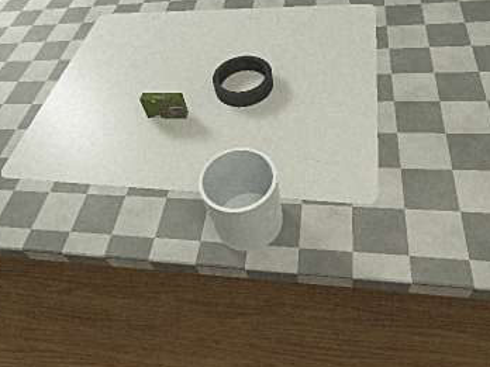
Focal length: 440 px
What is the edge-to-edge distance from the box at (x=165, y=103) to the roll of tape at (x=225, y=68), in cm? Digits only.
5
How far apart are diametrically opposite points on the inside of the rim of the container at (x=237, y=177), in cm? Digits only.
8
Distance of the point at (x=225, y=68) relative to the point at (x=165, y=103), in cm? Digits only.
12
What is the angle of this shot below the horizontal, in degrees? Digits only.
54
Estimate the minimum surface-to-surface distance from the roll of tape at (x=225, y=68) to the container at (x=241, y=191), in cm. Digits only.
16
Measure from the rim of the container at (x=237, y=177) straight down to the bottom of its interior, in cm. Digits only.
9
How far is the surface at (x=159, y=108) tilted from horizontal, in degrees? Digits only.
90
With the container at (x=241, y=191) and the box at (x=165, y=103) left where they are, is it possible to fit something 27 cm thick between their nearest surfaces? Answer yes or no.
no
